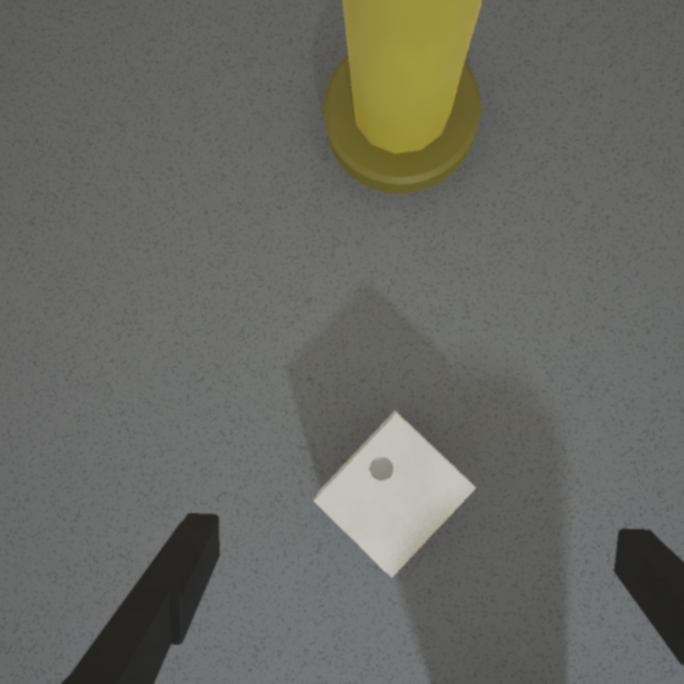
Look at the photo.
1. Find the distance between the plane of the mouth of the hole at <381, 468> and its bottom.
5 mm
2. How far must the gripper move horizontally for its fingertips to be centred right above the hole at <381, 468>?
9 mm
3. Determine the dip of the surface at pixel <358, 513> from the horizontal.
0 degrees
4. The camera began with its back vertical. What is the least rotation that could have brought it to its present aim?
84 degrees
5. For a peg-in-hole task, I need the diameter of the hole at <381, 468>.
12 mm
